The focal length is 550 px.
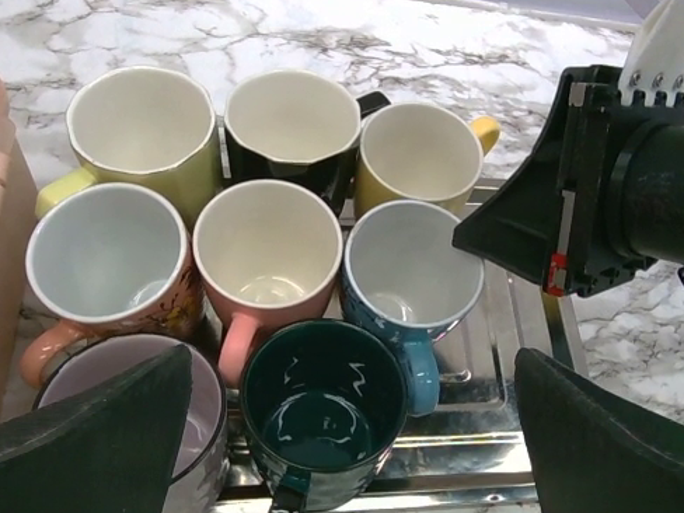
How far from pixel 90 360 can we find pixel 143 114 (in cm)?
15.1

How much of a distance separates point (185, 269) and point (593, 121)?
8.18 inches

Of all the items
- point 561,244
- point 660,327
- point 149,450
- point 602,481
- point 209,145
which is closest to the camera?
point 602,481

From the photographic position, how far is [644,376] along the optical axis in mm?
404

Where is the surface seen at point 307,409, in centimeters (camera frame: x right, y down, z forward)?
(-2.2, 10.1, 35.9)

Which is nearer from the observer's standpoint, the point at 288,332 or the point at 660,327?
the point at 288,332

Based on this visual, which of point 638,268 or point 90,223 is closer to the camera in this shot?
point 638,268

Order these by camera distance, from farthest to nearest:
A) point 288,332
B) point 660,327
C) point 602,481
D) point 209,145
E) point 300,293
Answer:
point 660,327
point 300,293
point 209,145
point 288,332
point 602,481

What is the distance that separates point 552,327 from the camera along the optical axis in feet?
1.353

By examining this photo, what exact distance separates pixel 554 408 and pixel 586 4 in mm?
635

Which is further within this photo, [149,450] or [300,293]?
[300,293]

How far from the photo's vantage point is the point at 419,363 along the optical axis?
0.298m

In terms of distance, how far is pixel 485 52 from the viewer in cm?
56.5

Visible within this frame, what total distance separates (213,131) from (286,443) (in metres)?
0.198

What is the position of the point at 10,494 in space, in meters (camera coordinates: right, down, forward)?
(-0.046, 0.033, 0.077)

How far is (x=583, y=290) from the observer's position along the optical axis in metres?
0.243

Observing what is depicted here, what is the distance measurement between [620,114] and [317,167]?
170 millimetres

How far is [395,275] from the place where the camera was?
14.30 inches

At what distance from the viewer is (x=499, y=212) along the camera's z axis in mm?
294

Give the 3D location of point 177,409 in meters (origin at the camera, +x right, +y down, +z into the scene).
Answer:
(-0.041, 0.039, 0.139)

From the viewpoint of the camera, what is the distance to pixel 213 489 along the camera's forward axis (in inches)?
11.88

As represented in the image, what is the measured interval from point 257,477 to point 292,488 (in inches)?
3.27

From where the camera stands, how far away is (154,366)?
0.421 feet
